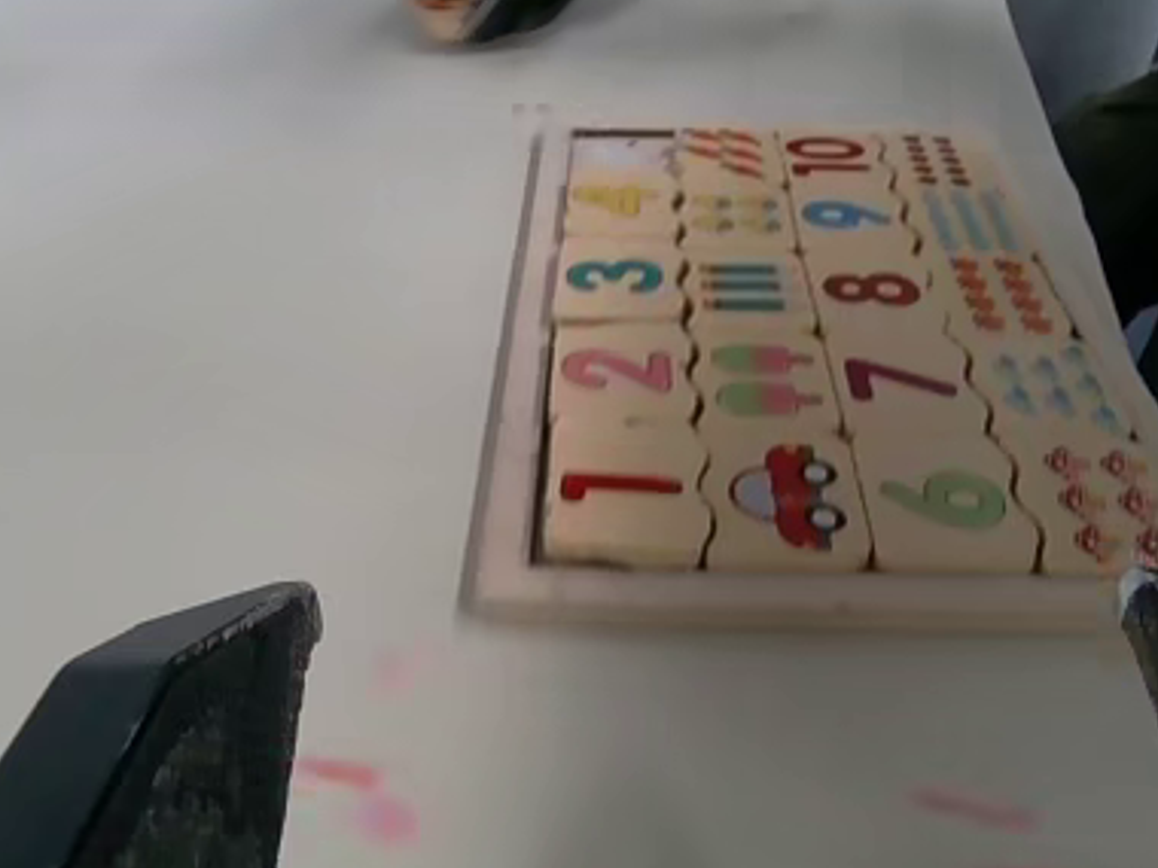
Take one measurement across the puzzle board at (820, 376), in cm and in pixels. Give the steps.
Physical size: about 13.1 cm
Opposite edges: (498, 371), (1141, 381)
Size in pixels = sqrt((1141 - 498)^2 + (381 - 371)^2) = 643 px
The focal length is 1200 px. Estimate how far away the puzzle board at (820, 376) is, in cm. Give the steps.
Depth = focal length * physical size / size in pixels = 1200 * 13.1 / 643 = 24.4 cm
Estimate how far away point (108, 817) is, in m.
0.062
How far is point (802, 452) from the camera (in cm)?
22.1
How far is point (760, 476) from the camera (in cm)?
21.4
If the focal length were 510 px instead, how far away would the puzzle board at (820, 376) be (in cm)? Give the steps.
Depth = focal length * physical size / size in pixels = 510 * 13.1 / 643 = 10.4 cm
